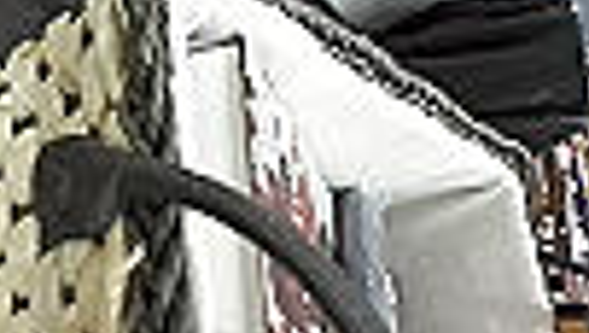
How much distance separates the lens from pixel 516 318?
0.406 m

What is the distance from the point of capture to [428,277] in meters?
0.444

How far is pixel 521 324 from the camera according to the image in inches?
15.88

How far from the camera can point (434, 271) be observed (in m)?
0.444

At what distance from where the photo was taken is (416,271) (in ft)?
1.481
